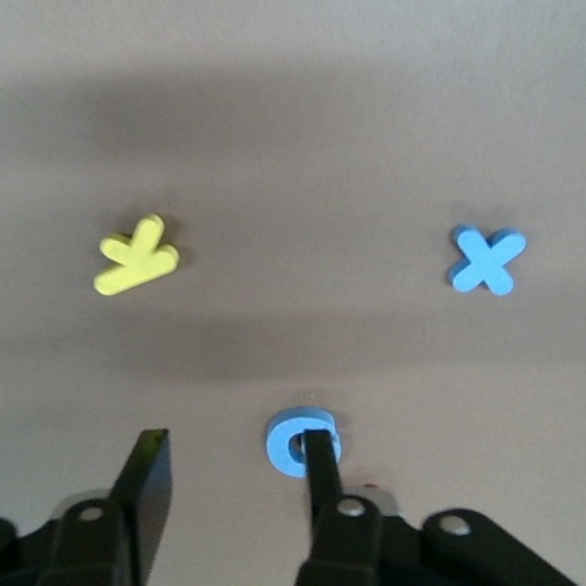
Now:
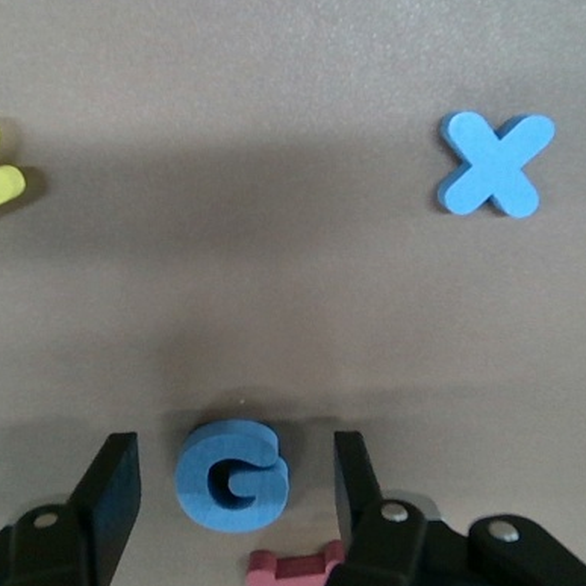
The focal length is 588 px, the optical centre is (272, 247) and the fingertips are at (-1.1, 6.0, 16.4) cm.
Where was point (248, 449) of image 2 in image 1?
[315, 427]
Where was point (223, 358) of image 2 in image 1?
[300, 367]
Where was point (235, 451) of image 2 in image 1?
[307, 428]
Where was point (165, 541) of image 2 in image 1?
[258, 483]
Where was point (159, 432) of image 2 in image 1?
[259, 413]
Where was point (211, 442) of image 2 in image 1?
[292, 421]
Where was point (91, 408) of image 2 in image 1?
[214, 395]
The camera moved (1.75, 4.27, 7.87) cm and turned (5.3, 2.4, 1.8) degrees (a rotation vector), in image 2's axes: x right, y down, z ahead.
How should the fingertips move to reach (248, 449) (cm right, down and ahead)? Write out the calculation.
In image 1: (315, 427)
Lens distortion: small
Without the rotation = (315, 427) rotated by (-5.3, -2.4, -1.8) degrees = (298, 487)
Parallax in x = 298 - 248 = 50 px
Pixels from centre = 298 - 272 = 26 px
Depth = (focal length * move right - pixels from centre * move ahead) / parallax = (588 * 1.75 - 26 * 7.87) / 50 = (1029 - 204.62) / 50 = 824.38 / 50 = 16.5 cm
Right of the camera = (x - centre x) * depth / focal length = (248 - 272) * 16.5 / 588 = -0.7 cm
Down from the camera = (y - centre y) * depth / focal length = (449 - 247) * 16.5 / 588 = 5.7 cm
From the fingertips = (right, down, depth) - fingertips = (-0.7, 5.7, 16.5) - (-1.1, 6.0, 16.4) = (0.4, -0.3, 0.1) cm
Between the fingers? yes
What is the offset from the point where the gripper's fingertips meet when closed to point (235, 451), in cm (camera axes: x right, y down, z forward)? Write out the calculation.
In image 1: (307, 428)
Lens distortion: small
Without the rotation = (307, 428) rotated by (-5.3, -2.4, -1.8) degrees = (290, 488)
Parallax in x = 290 - 235 = 55 px
Pixels from centre = 290 - 272 = 18 px
Depth = (focal length * move right - pixels from centre * move ahead) / parallax = (588 * 1.75 - 18 * 7.87) / 55 = (1029 - 141.66) / 55 = 887.34 / 55 = 16.1 cm
Right of the camera = (x - centre x) * depth / focal length = (235 - 272) * 16.1 / 588 = -1.0 cm
Down from the camera = (y - centre y) * depth / focal length = (451 - 247) * 16.1 / 588 = 5.6 cm
From the fingertips = (right, down, depth) - fingertips = (-1.0, 5.6, 16.1) - (-1.1, 6.0, 16.4) = (0.1, -0.4, -0.3) cm
Between the fingers? yes
